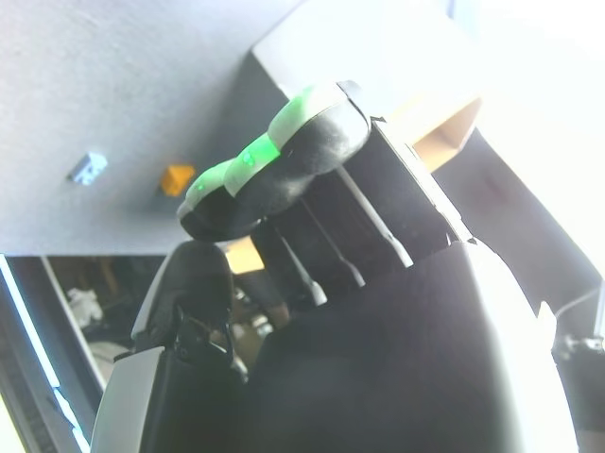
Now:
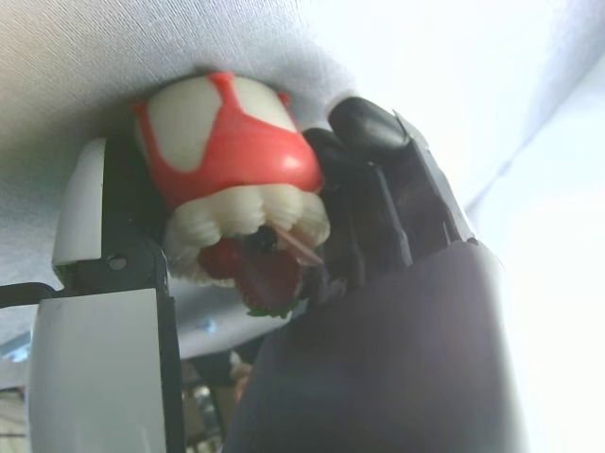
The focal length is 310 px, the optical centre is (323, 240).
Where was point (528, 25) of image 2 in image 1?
out of view
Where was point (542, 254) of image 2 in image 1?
[500, 60]
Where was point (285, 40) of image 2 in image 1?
out of view
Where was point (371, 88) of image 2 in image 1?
out of view
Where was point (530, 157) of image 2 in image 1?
out of view
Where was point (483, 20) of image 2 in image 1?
out of view
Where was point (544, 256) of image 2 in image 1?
[502, 60]
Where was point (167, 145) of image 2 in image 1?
out of view
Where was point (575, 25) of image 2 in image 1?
out of view
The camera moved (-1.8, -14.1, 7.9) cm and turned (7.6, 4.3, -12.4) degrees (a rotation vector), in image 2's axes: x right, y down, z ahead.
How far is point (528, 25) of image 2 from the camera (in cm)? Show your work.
Match in image 1: out of view, so can't triangulate
Depth by eye ≈ 14.1 cm
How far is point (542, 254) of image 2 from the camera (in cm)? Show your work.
Match in image 1: (500, 60)
Lens distortion: small
Without the rotation = (500, 60) rotated by (-7.6, -4.3, 12.4) degrees = (488, 152)
Parallax in y = 152 - 254 = -102 px
Pixels from centre = 152 - 240 = -88 px
Depth = (focal length × move down - pixels from centre × move ahead) / parallax = (310 × (-14.1) - (-88) × 7.9) / (-102) = (-4371 - (-695.2)) / (-102) = -3675.8 / (-102) = 36.0 cm
